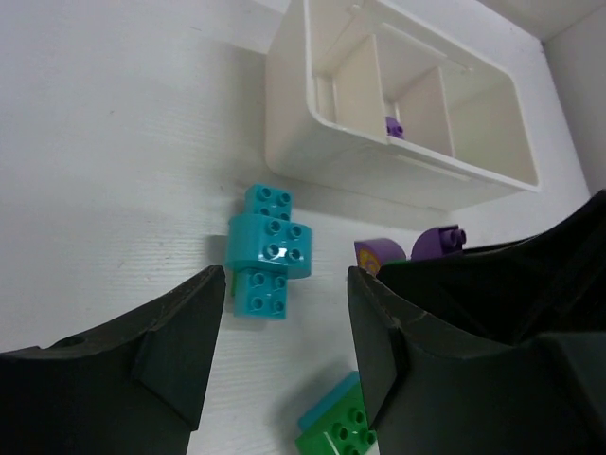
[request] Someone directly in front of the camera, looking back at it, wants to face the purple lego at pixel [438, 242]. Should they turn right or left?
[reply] left
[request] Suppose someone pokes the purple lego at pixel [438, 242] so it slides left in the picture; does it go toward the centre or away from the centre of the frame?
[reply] toward the centre
